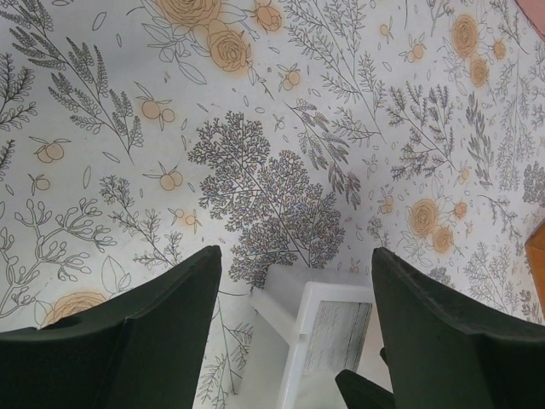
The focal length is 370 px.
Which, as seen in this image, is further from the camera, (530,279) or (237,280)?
(530,279)

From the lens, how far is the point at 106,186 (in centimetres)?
23.6

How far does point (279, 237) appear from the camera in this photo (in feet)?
0.957

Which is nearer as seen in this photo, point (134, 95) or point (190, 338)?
point (190, 338)

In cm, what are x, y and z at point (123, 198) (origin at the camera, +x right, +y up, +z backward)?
(-9.4, 0.4, -24.1)

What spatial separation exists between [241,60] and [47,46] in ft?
0.373

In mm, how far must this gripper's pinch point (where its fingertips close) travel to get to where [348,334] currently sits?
124

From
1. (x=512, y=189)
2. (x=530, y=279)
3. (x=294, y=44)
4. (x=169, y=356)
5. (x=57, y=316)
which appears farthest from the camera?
(x=530, y=279)

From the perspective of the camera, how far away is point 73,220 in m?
0.232

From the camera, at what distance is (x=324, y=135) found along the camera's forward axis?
0.294 meters

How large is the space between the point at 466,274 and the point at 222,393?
0.949 ft

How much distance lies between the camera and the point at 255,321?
294 millimetres

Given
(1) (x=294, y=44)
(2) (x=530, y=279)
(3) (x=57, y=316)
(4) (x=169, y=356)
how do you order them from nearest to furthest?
1. (4) (x=169, y=356)
2. (3) (x=57, y=316)
3. (1) (x=294, y=44)
4. (2) (x=530, y=279)

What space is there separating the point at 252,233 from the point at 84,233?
0.365ft

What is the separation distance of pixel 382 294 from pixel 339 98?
20.3cm

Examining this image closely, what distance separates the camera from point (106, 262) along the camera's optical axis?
0.243m

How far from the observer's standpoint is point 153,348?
3.38 inches

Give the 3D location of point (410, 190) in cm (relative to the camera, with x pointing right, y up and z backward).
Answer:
(13.3, 1.4, -34.2)

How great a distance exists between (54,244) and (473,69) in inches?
15.40

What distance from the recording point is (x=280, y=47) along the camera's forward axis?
0.268 metres

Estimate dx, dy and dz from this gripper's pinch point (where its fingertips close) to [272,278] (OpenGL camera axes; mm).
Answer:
(-10, -37, -138)

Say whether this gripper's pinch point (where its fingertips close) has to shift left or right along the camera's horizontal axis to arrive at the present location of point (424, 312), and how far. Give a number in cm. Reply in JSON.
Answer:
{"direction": "right", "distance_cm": 2.7}

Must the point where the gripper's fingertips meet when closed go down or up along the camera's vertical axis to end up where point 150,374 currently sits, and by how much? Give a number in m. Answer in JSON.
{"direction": "down", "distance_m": 0.018}

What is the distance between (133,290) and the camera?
100 millimetres

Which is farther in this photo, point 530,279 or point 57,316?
point 530,279

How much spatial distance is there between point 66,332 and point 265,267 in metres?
0.228

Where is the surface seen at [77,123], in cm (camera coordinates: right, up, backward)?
(-11.4, 4.8, -22.5)
